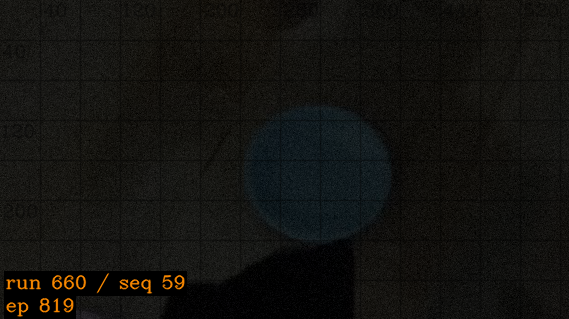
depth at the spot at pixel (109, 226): 36 cm.
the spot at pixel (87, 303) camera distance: 35 cm.
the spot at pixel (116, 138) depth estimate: 38 cm.
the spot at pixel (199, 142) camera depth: 38 cm.
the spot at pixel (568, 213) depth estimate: 36 cm.
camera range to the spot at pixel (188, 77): 39 cm.
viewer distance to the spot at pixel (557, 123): 39 cm.
